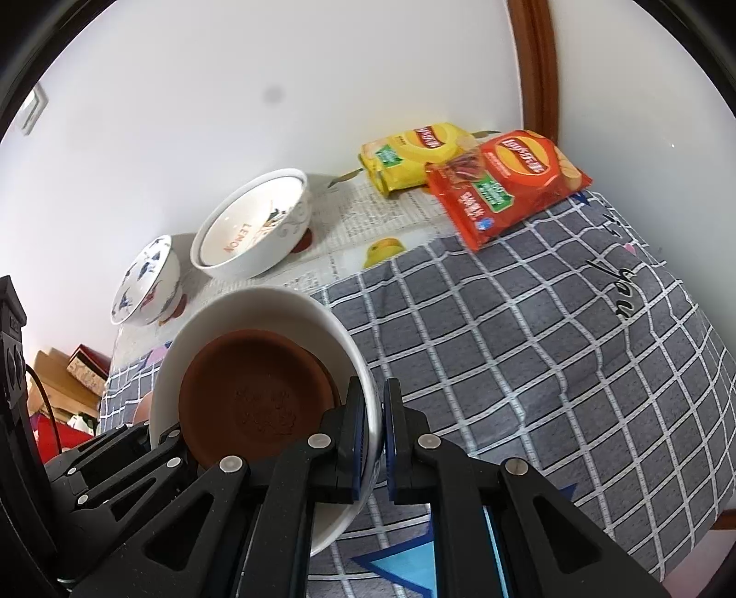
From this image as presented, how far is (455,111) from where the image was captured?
0.390 metres

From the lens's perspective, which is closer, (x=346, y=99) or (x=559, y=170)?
(x=559, y=170)

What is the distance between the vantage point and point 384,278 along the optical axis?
0.290m

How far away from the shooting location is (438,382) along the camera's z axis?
0.226 m

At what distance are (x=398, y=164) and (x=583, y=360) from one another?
1.001ft

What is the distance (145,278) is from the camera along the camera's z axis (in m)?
0.416

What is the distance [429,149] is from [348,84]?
166mm

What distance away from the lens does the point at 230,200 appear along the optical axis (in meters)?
0.396

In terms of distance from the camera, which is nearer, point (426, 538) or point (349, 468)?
point (349, 468)

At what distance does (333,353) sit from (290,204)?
0.339 m

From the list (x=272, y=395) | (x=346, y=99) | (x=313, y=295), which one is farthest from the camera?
(x=346, y=99)

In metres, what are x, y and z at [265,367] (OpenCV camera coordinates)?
(-0.050, 0.024, 0.122)

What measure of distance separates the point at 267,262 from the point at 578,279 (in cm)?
34.4

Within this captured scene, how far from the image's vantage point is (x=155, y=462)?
0.259ft

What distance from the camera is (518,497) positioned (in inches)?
2.08

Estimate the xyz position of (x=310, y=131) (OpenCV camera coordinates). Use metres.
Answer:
(-0.100, -0.286, 0.370)

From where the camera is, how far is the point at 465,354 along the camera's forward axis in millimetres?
232

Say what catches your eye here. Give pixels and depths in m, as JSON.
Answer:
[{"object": "white bowl", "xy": [258, 304], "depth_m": 0.128}]
